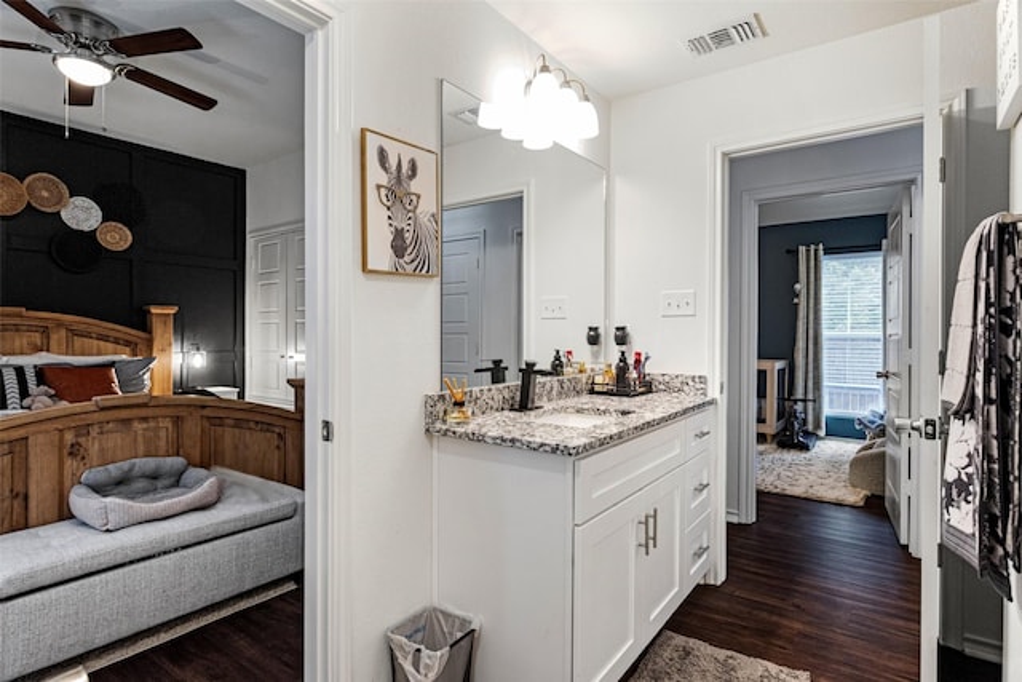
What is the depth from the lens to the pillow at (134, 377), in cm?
388.7
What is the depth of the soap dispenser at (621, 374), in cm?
263.1
